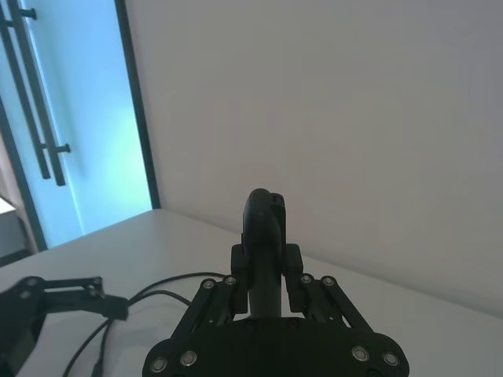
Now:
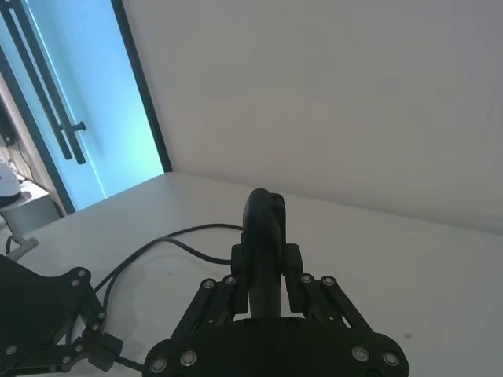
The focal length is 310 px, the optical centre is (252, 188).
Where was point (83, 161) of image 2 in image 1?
[62, 182]
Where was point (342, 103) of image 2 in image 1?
[333, 174]
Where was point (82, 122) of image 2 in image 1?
[67, 144]
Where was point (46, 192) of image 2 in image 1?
[12, 208]
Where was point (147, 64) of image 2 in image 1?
[148, 105]
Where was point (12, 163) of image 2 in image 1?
out of view
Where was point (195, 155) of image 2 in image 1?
[184, 196]
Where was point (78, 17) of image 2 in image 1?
[83, 48]
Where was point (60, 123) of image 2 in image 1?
[43, 142]
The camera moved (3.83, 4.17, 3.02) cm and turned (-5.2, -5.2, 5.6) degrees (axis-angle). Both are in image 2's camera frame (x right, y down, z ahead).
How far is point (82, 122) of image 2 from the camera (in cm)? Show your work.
Same point in image 1: (67, 144)
Lens distortion: small
With the camera's turn undone = (67, 144) rotated by (5.2, 5.2, -5.6) degrees = (96, 134)
Shift in x = 96 - 82 = 14 px
Pixels from centre = 96 - 252 = -156 px
Depth = (focal length * move right - pixels from centre * move ahead) / shift = (310 * 3.83 - (-156) * 3.02) / 14 = (1187.3 - (-471.12)) / 14 = 1658.42 / 14 = 118.5 cm
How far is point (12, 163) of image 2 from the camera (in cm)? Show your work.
Same point in image 1: out of view, so can't triangulate
Estimated depth ~ 230.3 cm
